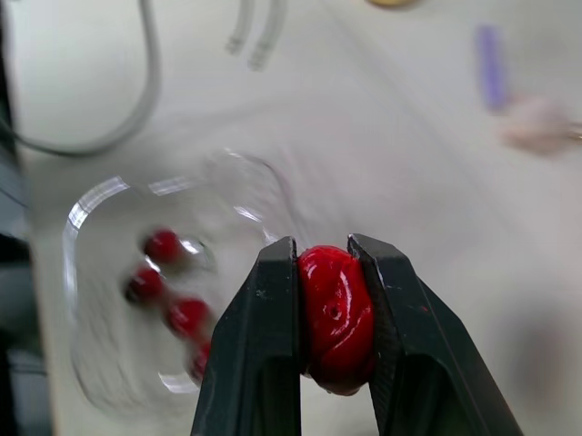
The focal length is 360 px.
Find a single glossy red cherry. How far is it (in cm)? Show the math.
Location: (336, 318)
Endpoints: (305, 322), (373, 318)
Span in pixels = sqrt((373 - 305)^2 + (322 - 318)^2) = 68 px
Physical span ≈ 1.3 cm
Depth = focal length * physical span / span in pixels = 360 * 1.3 / 68 = 6.9 cm
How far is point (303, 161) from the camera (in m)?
0.345
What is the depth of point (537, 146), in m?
0.347
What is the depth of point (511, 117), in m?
0.347
